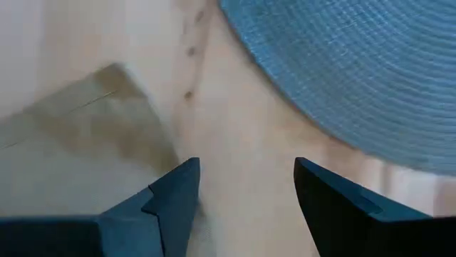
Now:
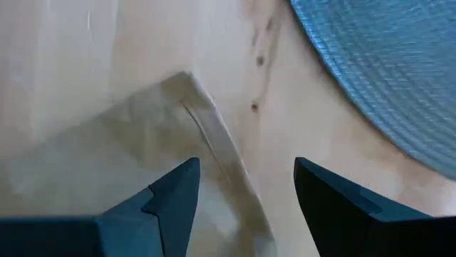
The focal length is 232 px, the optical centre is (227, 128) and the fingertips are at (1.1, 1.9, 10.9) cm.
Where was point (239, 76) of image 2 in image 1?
[171, 66]
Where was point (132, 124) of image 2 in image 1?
[66, 116]
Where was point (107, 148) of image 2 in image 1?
[41, 142]
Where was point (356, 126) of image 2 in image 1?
[284, 112]
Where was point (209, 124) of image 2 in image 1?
[144, 114]
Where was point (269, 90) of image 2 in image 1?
[202, 79]
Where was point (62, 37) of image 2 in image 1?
out of view
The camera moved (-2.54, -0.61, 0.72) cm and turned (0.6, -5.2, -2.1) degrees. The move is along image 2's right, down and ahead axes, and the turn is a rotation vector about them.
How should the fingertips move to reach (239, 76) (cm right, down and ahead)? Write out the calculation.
In image 1: (171, 66)
Lens distortion: small
Corrected for the turn = (171, 66) rotated by (-0.6, 5.2, 2.1) degrees = (195, 68)
Disparity in x = 195 - 239 = -44 px
Pixels from centre = 195 - 227 = -32 px
Depth = (focal length * move right - pixels from centre * move ahead) / disparity = (232 * (-2.54) - (-32) * 0.72) / (-44) = (-589.28 - (-23.04)) / (-44) = -566.24 / (-44) = 12.9 cm
Right of the camera = (x - centre x) * depth / focal length = (239 - 227) * 12.9 / 232 = 0.7 cm
Down from the camera = (y - centre y) * depth / focal length = (76 - 128) * 12.9 / 232 = -2.9 cm
From the fingertips = (right, down, depth) - fingertips = (0.7, -2.9, 12.9) - (1.1, 1.9, 10.9) = (-0.4, -4.8, 2.0) cm
Between the fingers? no
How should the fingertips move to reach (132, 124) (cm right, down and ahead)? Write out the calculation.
In image 1: (66, 116)
Lens distortion: small
Corrected for the turn = (66, 116) rotated by (-0.6, 5.2, 2.1) degrees = (96, 114)
Disparity in x = 96 - 132 = -36 px
Pixels from centre = 96 - 227 = -131 px
Depth = (focal length * move right - pixels from centre * move ahead) / disparity = (232 * (-2.54) - (-131) * 0.72) / (-36) = (-589.28 - (-94.32)) / (-36) = -494.96 / (-36) = 13.7 cm
Right of the camera = (x - centre x) * depth / focal length = (132 - 227) * 13.7 / 232 = -5.6 cm
Down from the camera = (y - centre y) * depth / focal length = (124 - 128) * 13.7 / 232 = -0.2 cm
From the fingertips = (right, down, depth) - fingertips = (-5.6, -0.2, 13.7) - (1.1, 1.9, 10.9) = (-6.7, -2.1, 2.8) cm
Between the fingers? no
